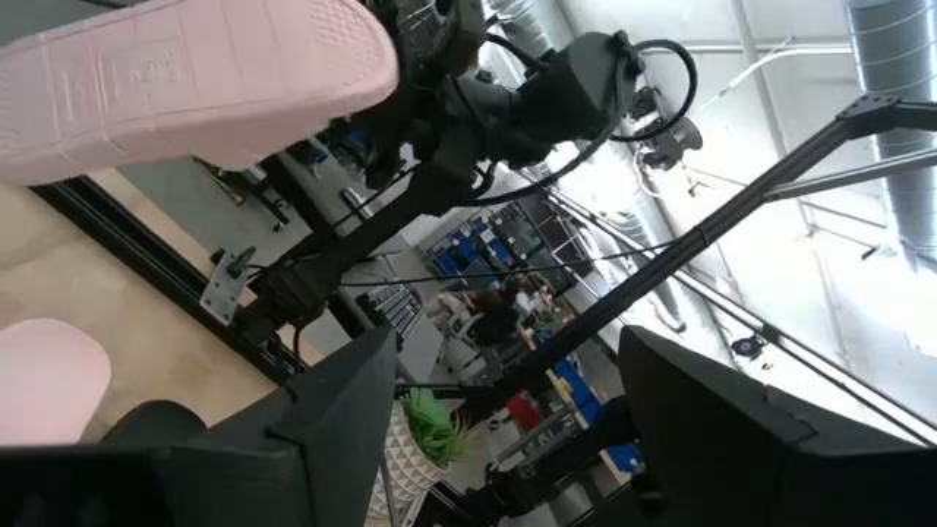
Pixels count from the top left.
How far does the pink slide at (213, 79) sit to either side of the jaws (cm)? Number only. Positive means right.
-14.7
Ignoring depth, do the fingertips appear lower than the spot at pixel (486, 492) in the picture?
no
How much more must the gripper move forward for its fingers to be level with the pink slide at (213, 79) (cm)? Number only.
16.9
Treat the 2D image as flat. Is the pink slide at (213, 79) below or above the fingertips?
above
